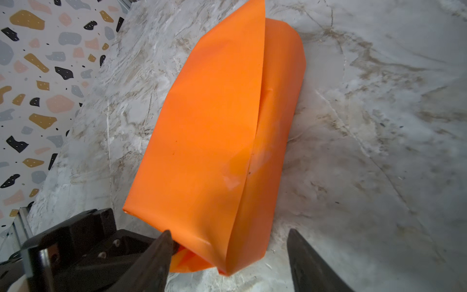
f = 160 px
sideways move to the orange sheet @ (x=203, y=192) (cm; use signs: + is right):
-2.1
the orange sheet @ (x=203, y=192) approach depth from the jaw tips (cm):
3.5
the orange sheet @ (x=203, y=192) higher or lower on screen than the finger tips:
higher
